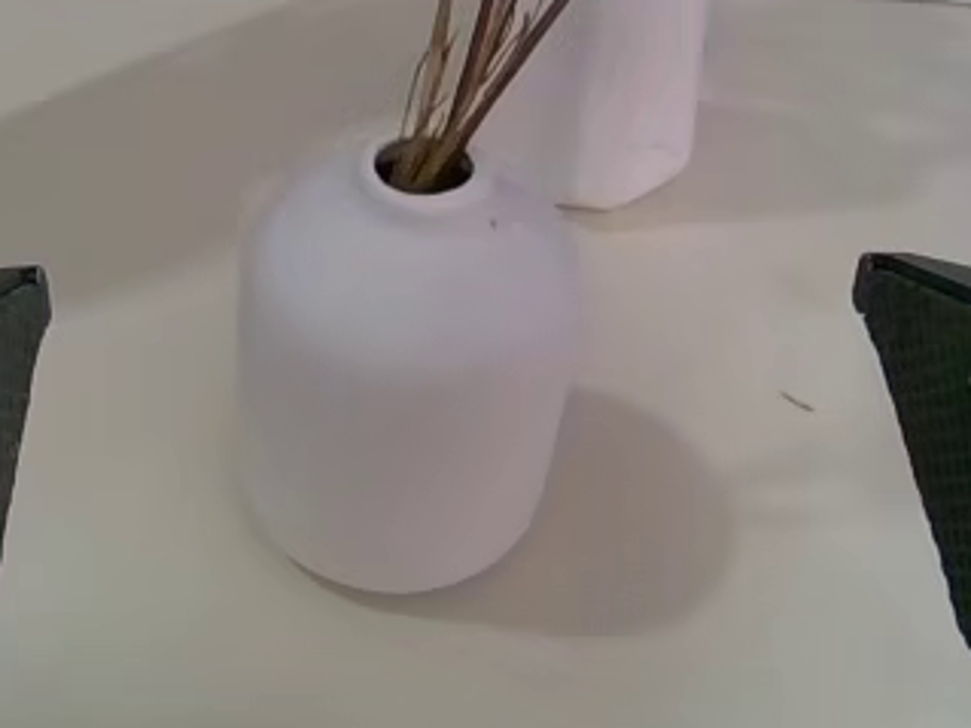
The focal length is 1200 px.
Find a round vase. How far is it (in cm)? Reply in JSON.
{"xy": [415, 327], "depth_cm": 22.0}
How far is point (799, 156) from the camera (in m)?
0.406
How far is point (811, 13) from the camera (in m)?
0.477
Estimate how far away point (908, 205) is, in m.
0.390
